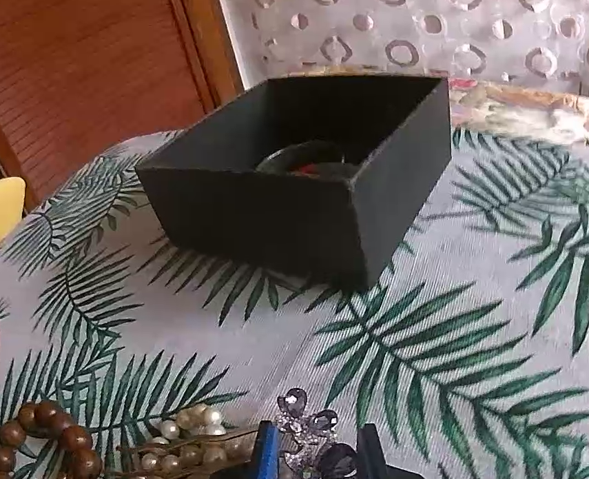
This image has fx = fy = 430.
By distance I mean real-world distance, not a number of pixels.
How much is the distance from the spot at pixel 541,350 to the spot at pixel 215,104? About 140.0 cm.
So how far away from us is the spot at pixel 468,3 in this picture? It's roughly 156.0 cm from the lens.
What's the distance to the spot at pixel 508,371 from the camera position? It's 13.2 cm away.
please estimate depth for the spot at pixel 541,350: The depth is 13.5 cm.
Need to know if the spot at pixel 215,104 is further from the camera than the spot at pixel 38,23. Yep.
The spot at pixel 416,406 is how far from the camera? Approximately 13.1 cm.
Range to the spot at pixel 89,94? I'd estimate 95.9 cm.
